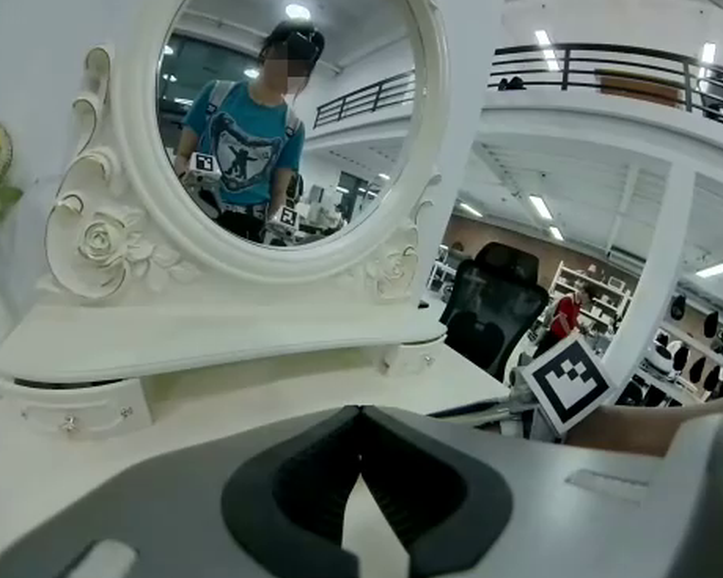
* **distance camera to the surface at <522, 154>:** 8.2 ft.
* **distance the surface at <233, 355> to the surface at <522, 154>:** 12.0 ft.
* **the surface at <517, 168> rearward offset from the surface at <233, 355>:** 9.1 ft.
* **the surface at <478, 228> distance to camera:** 14.2 ft.
